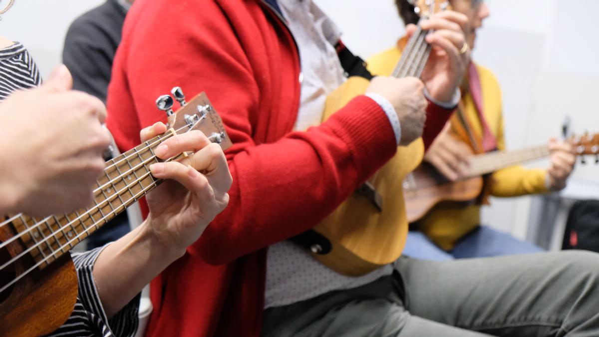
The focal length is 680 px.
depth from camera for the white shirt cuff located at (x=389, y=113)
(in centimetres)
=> 91.8 centimetres
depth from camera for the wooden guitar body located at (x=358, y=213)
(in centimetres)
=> 97.8 centimetres
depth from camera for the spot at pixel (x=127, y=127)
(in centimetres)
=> 88.0 centimetres
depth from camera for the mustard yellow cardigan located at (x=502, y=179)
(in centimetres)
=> 156.8 centimetres
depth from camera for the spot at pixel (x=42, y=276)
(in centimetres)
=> 66.1 centimetres
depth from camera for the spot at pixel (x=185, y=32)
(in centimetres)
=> 83.5 centimetres
